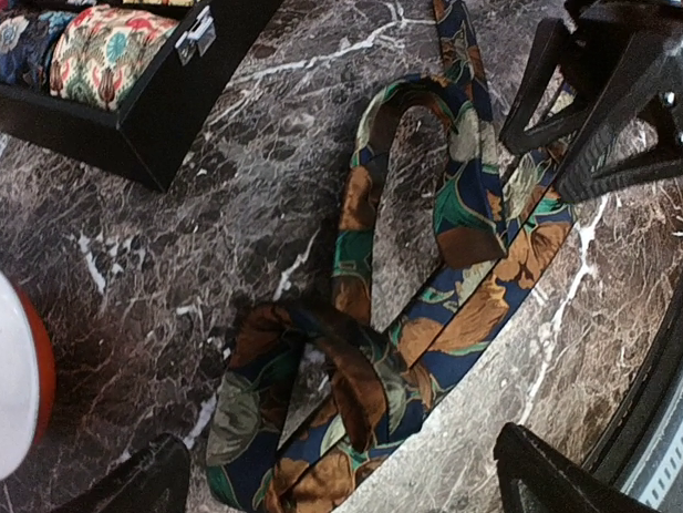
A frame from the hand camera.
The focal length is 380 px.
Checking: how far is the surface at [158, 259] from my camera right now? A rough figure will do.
It's 20 centimetres away.
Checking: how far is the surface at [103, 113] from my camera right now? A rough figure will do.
It's 13 centimetres away.
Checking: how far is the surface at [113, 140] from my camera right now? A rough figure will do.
It's 15 centimetres away.
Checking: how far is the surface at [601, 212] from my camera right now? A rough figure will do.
It's 25 centimetres away.
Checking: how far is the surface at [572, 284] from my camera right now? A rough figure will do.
It's 23 centimetres away.
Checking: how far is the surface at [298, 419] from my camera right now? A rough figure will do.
It's 19 centimetres away.
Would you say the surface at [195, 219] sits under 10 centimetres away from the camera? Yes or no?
No.
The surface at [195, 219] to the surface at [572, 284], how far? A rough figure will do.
It comes to 25 centimetres.
